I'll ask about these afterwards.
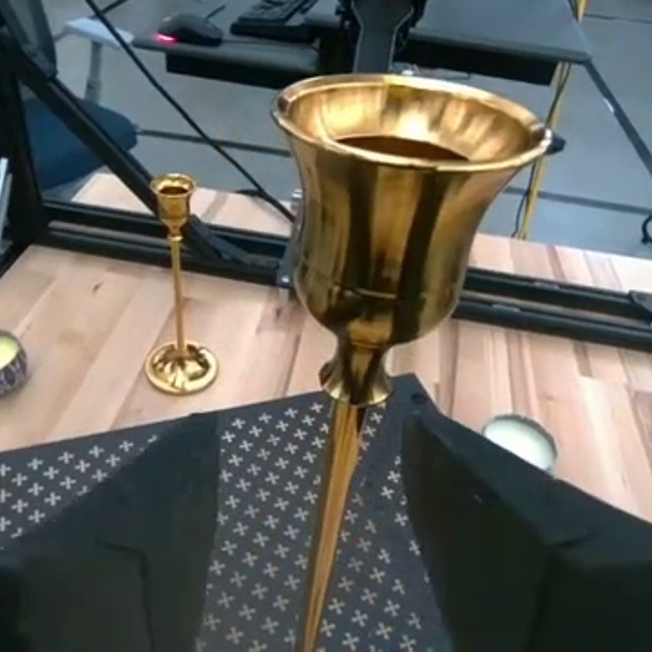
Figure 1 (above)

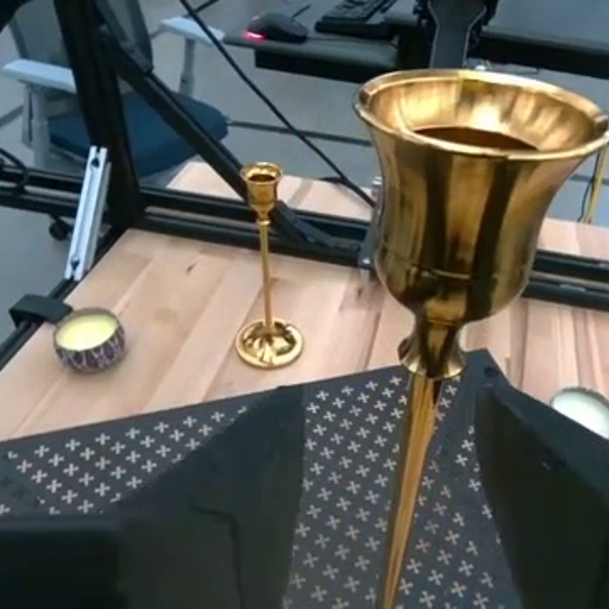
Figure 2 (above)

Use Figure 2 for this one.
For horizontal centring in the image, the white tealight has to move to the left.
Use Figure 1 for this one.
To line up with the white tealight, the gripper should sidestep right.
